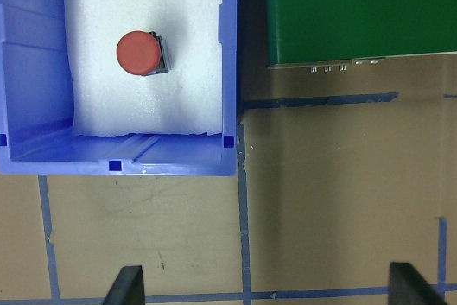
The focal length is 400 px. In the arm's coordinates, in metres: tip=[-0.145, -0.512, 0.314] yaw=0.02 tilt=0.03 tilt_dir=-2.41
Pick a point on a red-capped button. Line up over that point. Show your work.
Red-capped button: pixel (138, 49)
Where the gripper would land: (249, 145)
Gap right in the image ≈ -0.100 m
Gap up in the image ≈ 0.106 m
Image right, in the arm's axes = (cos(yaw), sin(yaw)) = (cos(0.02), sin(0.02)) = (1.000, 0.020)
Image up, in the arm's axes = (-sin(yaw), cos(yaw)) = (-0.020, 1.000)
Move = gap right × image right + gap up × image up = -0.100 × (1.000, 0.020) + 0.106 × (-0.020, 1.000) = (-0.102, 0.104) m
New position = tip + move = (-0.145, -0.512) + (-0.102, 0.104) = (-0.247, -0.408) m
Distance to move = √((-0.102)² + 0.104²) = 0.146 m
Lined up to begin with (within 0.02 m)? 0.146 ≥ 0.02, so no
